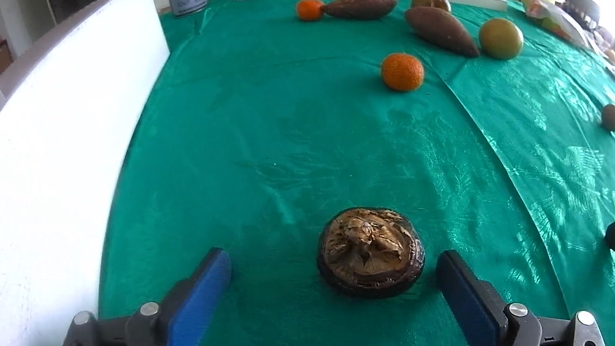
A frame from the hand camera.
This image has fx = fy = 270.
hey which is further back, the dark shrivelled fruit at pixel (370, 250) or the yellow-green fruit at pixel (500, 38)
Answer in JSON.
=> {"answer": "yellow-green fruit"}
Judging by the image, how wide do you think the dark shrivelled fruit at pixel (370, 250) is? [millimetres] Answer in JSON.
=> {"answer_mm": 42}
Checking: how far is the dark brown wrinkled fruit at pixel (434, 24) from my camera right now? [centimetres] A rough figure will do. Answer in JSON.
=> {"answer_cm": 23}
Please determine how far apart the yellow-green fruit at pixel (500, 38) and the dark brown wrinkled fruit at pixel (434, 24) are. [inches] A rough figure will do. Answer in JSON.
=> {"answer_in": 3}
